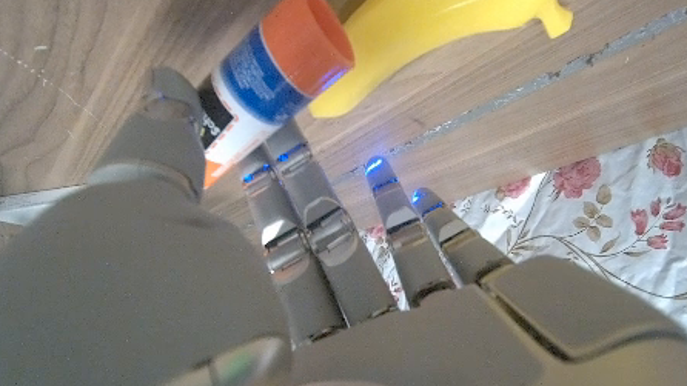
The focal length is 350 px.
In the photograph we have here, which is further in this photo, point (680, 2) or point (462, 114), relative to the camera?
point (462, 114)

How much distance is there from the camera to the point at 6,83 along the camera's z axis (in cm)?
23.2

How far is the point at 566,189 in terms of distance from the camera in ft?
1.564

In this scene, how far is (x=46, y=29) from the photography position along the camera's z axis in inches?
7.83

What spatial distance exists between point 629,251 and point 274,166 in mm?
474

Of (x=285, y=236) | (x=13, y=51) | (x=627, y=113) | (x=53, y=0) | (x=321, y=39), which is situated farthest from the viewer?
(x=627, y=113)

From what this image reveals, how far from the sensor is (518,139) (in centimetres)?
38.2

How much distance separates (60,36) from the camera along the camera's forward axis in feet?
0.664

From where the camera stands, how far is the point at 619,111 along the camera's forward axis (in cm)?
34.4

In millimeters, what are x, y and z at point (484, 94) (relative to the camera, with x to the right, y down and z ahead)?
(119, -75, 291)

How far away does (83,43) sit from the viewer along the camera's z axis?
0.684ft

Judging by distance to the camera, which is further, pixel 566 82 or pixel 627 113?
pixel 627 113

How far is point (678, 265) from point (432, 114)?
341mm

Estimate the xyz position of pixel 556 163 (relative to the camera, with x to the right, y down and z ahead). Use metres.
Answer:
(0.300, -0.037, 0.467)

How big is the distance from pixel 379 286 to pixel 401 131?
24.7 cm

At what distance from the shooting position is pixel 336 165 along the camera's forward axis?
0.395 m

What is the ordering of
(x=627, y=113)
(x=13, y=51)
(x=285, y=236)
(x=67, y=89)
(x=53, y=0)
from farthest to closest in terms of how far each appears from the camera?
(x=627, y=113) → (x=67, y=89) → (x=13, y=51) → (x=53, y=0) → (x=285, y=236)

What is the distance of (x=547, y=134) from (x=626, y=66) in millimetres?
110

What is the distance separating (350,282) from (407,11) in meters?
0.125

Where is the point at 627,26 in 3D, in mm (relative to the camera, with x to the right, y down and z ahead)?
(191, -102, 229)

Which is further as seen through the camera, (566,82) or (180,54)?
(566,82)

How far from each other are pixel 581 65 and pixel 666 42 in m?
0.056

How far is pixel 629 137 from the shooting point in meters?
0.408
